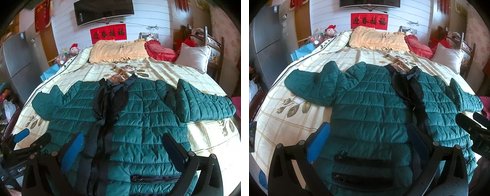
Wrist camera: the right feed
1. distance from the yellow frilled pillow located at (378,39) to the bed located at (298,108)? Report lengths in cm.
95.9 cm
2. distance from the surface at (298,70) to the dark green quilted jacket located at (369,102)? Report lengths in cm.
44.6 cm
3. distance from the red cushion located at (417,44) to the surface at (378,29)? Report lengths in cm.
54.8 cm
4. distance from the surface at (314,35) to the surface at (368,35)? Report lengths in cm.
68.9 cm
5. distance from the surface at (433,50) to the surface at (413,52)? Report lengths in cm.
39.0 cm
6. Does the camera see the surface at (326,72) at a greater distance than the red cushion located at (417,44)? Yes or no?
No
